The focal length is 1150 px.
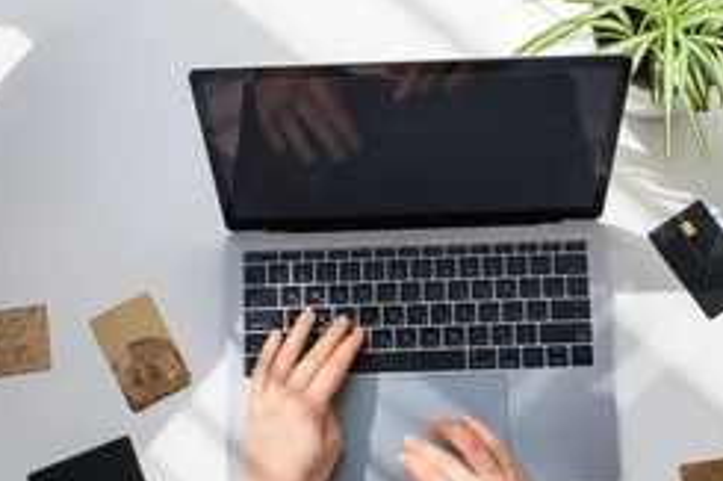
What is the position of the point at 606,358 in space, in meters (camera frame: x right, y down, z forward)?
(0.23, 0.11, 1.07)

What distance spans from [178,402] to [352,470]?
18 cm

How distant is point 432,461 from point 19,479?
382mm

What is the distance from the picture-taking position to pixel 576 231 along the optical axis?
111 cm

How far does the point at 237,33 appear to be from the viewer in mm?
1249

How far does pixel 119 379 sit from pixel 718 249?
0.59 m

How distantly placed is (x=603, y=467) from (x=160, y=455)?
41cm

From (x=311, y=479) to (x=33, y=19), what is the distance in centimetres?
60

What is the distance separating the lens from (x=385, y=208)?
109 centimetres

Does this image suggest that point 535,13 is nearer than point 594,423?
No

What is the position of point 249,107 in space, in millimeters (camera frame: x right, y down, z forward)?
(-91, -108, 949)

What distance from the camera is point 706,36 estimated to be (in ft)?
3.44

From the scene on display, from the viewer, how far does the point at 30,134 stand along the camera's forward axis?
47.6 inches

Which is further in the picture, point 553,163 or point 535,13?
point 535,13

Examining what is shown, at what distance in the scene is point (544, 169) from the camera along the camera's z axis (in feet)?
3.41

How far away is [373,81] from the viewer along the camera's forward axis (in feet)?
3.02

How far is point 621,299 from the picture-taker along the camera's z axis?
109cm

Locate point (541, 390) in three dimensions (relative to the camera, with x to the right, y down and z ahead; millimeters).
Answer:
(168, 141, 1065)

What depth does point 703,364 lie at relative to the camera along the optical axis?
1.07m

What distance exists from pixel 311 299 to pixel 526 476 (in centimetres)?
26
